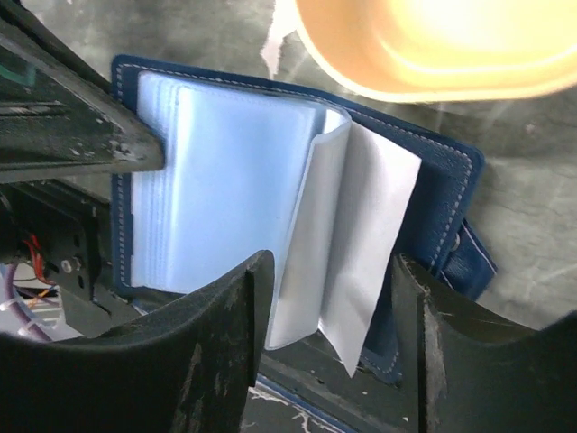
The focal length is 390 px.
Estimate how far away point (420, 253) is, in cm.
14.8
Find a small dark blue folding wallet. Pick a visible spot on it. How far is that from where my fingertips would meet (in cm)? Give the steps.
Where the fingertips would meet: at (331, 263), depth ≈ 14.9 cm
Small dark blue folding wallet: at (290, 160), depth ≈ 14.7 cm
Ahead = object depth - fingertip depth = 14.7 - 14.9 = -0.2 cm
Right of the fingertips ≈ -1.5 cm
Down from the fingertips ≈ -3.9 cm
Straight-line distance = √(ahead² + right² + down²) = √((-0.2)² + (-1.5)² + (-3.9)²) = 4.2 cm
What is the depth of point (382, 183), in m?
0.141
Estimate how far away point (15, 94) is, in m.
0.136
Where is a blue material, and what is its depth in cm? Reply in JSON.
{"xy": [453, 160], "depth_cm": 13.3}
